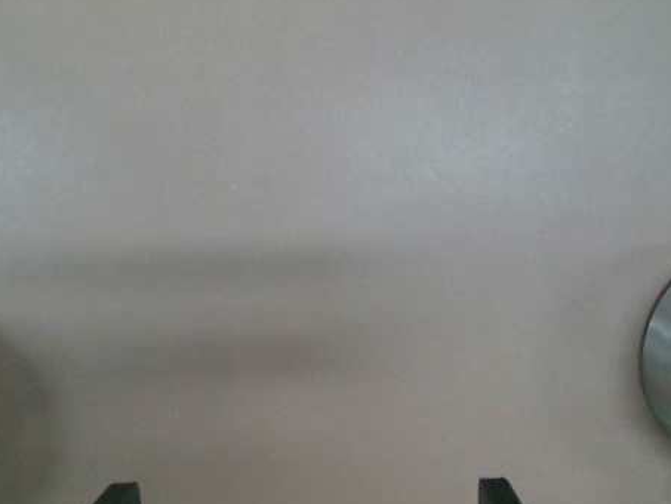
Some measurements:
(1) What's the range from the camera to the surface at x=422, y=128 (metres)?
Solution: 0.53 m.
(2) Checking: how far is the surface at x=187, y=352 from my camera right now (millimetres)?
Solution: 574 mm from the camera.
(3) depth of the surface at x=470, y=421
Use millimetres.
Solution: About 559 mm from the camera.
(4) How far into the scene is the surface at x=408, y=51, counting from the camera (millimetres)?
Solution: Depth: 527 mm.
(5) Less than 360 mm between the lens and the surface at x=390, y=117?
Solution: No.
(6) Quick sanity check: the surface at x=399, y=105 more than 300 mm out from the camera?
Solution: Yes.
